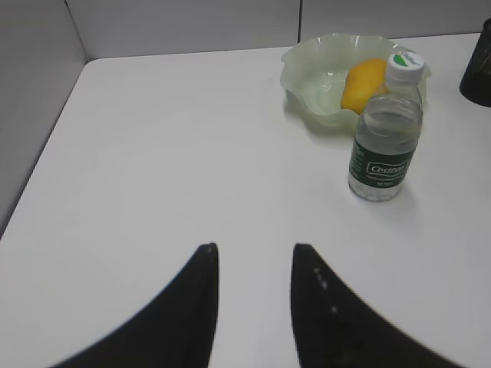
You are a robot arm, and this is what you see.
(1) check: width of the bottle < 0.13m?
Solution: Yes.
